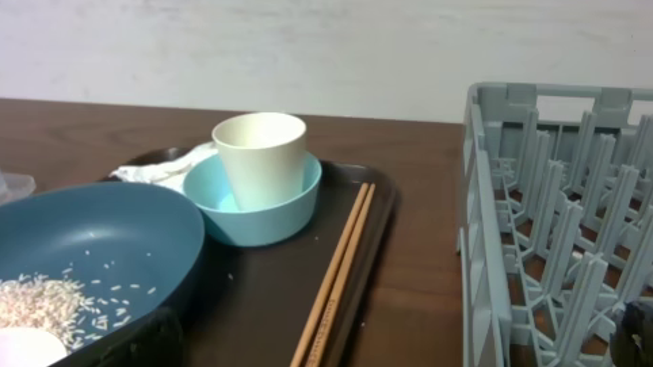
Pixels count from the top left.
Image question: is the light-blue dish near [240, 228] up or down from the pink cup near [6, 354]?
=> Up
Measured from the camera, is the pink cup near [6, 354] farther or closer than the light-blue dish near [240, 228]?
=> Closer
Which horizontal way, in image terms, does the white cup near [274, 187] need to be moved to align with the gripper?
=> Right
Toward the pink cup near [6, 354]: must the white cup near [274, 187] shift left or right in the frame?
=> Left
